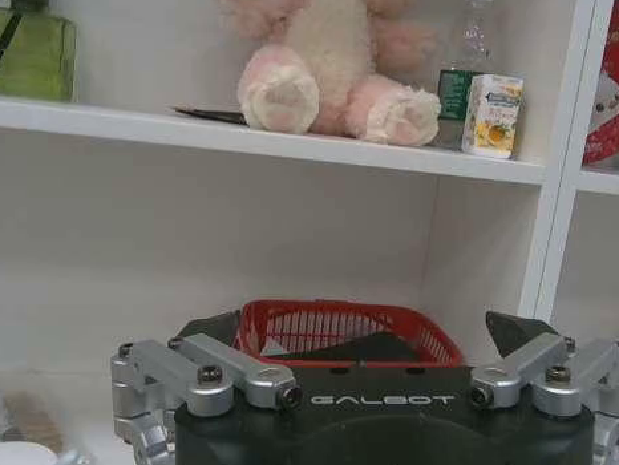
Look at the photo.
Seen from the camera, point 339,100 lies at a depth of 53 centimeters.
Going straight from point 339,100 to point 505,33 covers 20 centimeters.
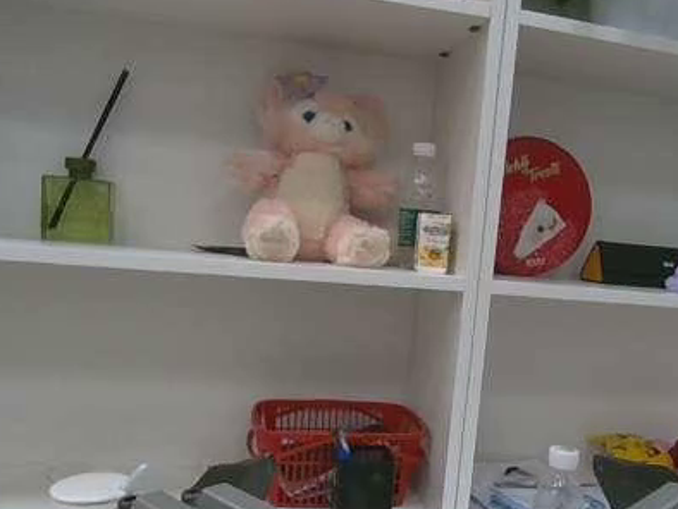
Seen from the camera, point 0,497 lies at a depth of 91 centimeters.
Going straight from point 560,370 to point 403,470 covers 38 centimeters.
